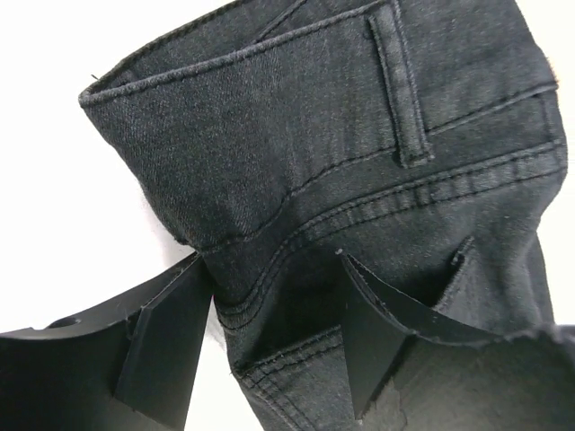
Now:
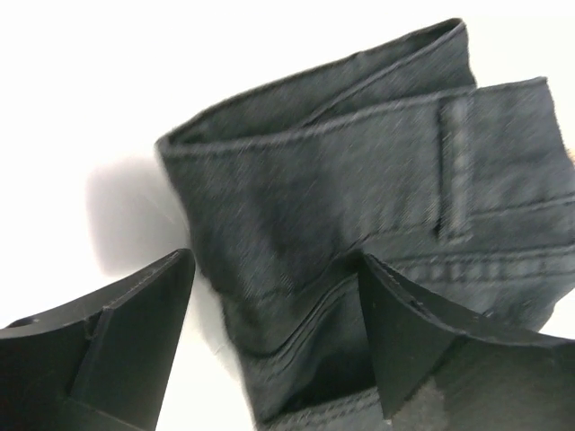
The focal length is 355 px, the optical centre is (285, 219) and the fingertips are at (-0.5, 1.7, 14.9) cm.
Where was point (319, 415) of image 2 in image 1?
[293, 356]
